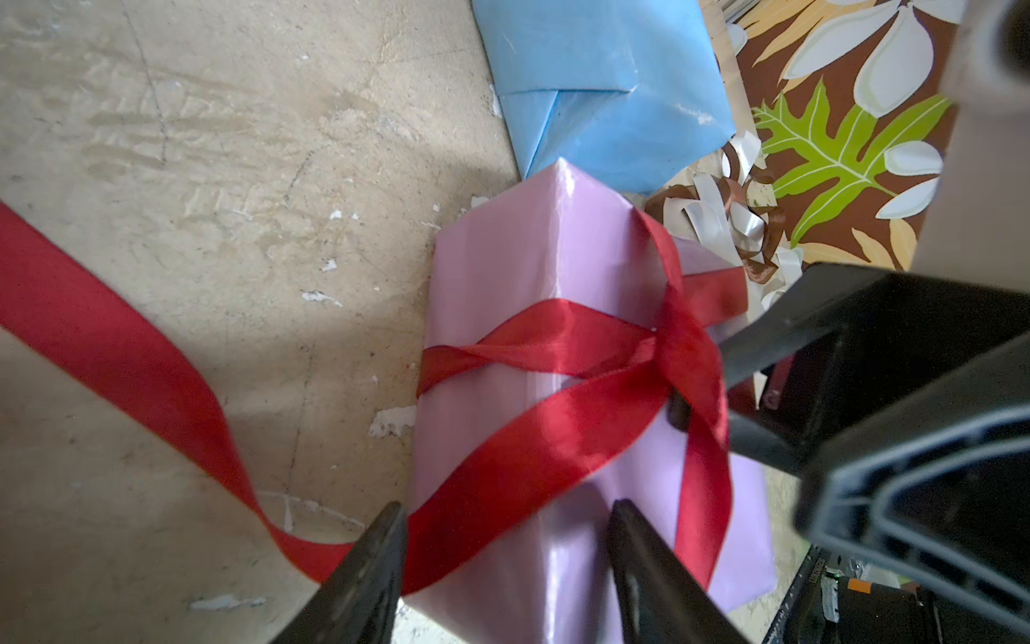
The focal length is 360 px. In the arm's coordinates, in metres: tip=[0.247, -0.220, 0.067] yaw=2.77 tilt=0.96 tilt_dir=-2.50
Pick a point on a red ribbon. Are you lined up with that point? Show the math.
Red ribbon: at (534, 446)
Where the gripper would land if it went straight down: (512, 523)
Gap right in the image ≈ -0.004 m
Gap up in the image ≈ 0.019 m
Image right, in the arm's axes = (cos(yaw), sin(yaw)) = (cos(2.77), sin(2.77)) = (-0.932, 0.363)
Image up, in the arm's axes = (-sin(yaw), cos(yaw)) = (-0.363, -0.932)
Move = gap right × image right + gap up × image up = -0.004 × (-0.932, 0.363) + 0.019 × (-0.363, -0.932) = (-0.003, -0.019) m
New position = tip + move = (0.247, -0.220) + (-0.003, -0.019) = (0.244, -0.239) m
Distance to move = √((-0.003)² + (-0.019)²) = 0.019 m
Lined up (within 0.02 m)? 0.019 < 0.02, so yes
